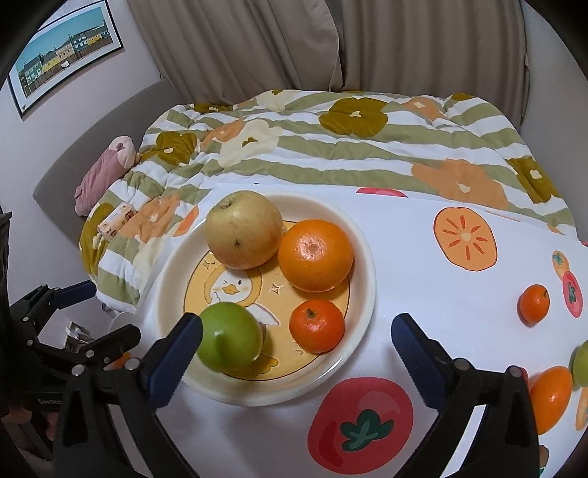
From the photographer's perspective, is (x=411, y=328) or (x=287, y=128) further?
(x=287, y=128)

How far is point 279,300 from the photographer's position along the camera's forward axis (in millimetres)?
190

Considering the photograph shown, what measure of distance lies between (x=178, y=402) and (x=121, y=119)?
1.31m

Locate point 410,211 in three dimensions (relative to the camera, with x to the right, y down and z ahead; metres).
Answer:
(0.126, -0.043, 0.220)

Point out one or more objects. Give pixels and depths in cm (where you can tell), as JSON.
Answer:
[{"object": "small orange", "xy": [316, 325], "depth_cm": 14.1}, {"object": "yellowish apple", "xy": [244, 234], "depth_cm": 17.4}, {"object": "oval orange fruit", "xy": [552, 396]}, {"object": "green apple", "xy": [230, 342], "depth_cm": 13.2}, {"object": "striped flowered quilt", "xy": [330, 154], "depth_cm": 61.9}, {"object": "cream plate", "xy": [364, 264], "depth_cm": 16.2}]

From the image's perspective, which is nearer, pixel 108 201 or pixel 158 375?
pixel 158 375

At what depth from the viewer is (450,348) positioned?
13.6cm

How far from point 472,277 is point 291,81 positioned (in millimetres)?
1218

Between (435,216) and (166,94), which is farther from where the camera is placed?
(166,94)

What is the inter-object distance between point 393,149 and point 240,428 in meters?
0.70

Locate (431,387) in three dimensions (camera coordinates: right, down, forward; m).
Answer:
(0.053, 0.053, 0.064)

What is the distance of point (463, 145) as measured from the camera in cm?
48.0

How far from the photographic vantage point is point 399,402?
12.6 centimetres

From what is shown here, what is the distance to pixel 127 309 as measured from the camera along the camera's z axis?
0.55 meters

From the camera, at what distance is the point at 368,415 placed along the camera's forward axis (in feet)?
0.41

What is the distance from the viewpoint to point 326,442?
0.12 metres

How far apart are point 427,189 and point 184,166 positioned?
0.83 metres

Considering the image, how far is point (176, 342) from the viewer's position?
0.08m
